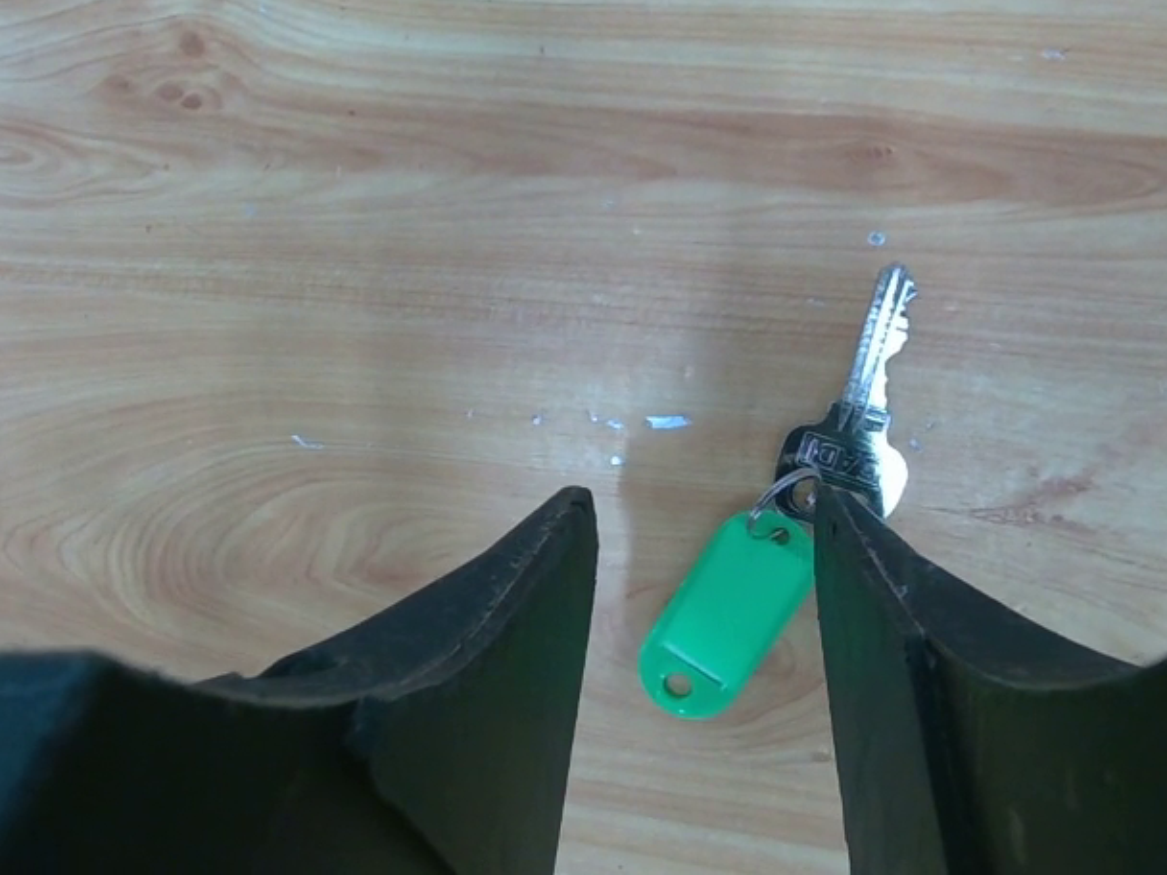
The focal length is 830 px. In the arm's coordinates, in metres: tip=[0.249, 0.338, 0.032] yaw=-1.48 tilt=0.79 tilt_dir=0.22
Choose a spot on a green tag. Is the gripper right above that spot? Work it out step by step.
Green tag: pixel (751, 578)
Where the gripper would land: (688, 490)
Gap right in the image: about 0.012 m
Gap up in the image: about -0.017 m
Image right, in the arm's axes = (cos(yaw), sin(yaw)) = (cos(-1.48), sin(-1.48)) = (0.091, -0.996)
Image up, in the arm's axes = (-sin(yaw), cos(yaw)) = (0.996, 0.091)
Move = gap right * image right + gap up * image up = 0.012 * (0.091, -0.996) + (-0.017) * (0.996, 0.091) = (-0.016, -0.013) m
New position = tip + move = (0.249, 0.338) + (-0.016, -0.013) = (0.233, 0.325) m
Length of the move = sqrt((-0.016)^2 + (-0.013)^2) = 0.021 m
Lined up (within 0.02 m)? 0.021 >= 0.02, so no
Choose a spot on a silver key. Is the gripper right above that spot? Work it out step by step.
Silver key: pixel (841, 444)
Where the gripper would land: (688, 490)
Gap right in the image: about 0.031 m
Gap up in the image: about 0.009 m
Image right, in the arm's axes = (cos(yaw), sin(yaw)) = (cos(-1.48), sin(-1.48)) = (0.091, -0.996)
Image up, in the arm's axes = (-sin(yaw), cos(yaw)) = (0.996, 0.091)
Move = gap right * image right + gap up * image up = 0.031 * (0.091, -0.996) + 0.009 * (0.996, 0.091) = (0.012, -0.030) m
New position = tip + move = (0.249, 0.338) + (0.012, -0.030) = (0.261, 0.308) m
Length of the move = sqrt(0.012^2 + (-0.030)^2) = 0.032 m
Lined up (within 0.02 m)? 0.032 >= 0.02, so no
